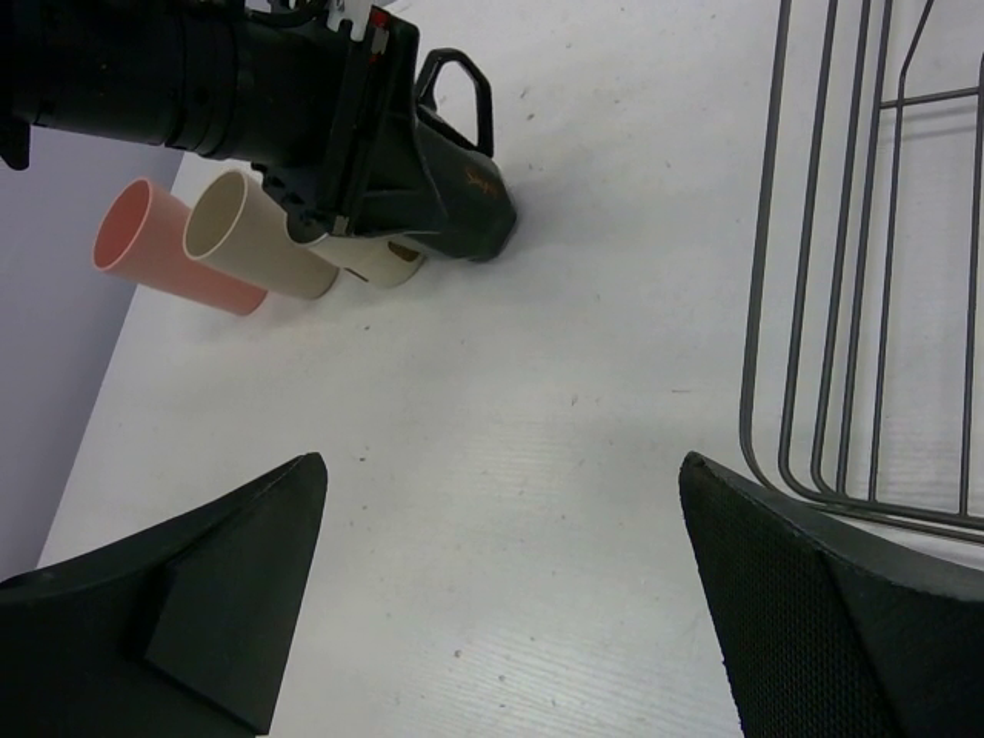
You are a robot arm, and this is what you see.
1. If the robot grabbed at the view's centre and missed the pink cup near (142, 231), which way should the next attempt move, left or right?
left
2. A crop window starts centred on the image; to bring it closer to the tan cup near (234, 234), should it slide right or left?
left
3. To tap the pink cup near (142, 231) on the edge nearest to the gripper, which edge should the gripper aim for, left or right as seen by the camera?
right
